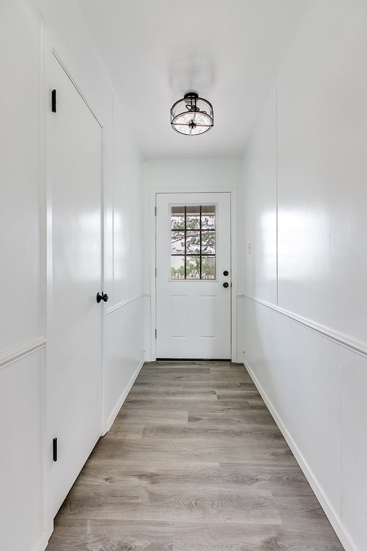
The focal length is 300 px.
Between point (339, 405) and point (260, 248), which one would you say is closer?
point (339, 405)

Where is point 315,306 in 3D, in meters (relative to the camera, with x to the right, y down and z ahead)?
(0.64, 0.15, 1.46)

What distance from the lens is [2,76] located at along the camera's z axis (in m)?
0.92

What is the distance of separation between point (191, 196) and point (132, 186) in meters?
0.83

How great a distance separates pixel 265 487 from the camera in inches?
58.4

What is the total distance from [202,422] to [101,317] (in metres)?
1.03

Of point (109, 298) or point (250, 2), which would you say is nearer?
point (250, 2)

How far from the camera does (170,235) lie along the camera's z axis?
11.7ft

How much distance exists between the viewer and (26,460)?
104 cm

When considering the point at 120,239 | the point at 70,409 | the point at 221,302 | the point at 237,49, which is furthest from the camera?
the point at 221,302

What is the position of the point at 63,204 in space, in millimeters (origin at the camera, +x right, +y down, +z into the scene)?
(-542, -323, 1357)

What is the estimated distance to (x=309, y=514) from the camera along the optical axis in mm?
1314

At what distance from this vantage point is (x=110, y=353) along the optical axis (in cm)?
207

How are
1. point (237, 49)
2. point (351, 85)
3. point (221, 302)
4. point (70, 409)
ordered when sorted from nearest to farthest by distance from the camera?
point (351, 85) < point (70, 409) < point (237, 49) < point (221, 302)

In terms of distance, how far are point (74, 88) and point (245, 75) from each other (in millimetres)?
1161

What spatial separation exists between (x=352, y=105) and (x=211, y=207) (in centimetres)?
245

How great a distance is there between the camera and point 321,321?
1392 mm

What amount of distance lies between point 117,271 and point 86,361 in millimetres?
824

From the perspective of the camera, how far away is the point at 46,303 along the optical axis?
1180 millimetres

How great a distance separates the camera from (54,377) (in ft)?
4.15

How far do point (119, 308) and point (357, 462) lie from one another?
172 cm

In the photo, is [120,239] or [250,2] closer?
[250,2]

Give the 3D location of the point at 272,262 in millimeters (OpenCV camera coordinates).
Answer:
(660, -95, 2217)
